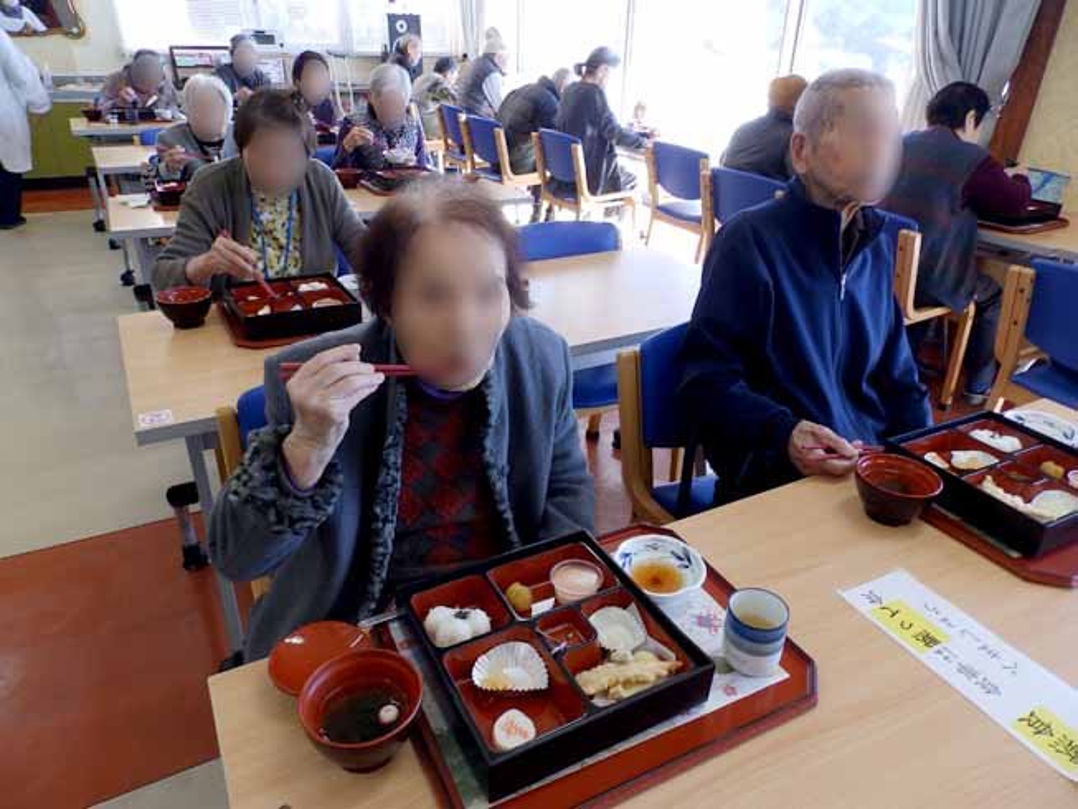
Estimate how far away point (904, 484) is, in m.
1.002
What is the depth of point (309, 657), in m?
0.730
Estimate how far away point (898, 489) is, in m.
1.002
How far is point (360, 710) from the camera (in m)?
0.640
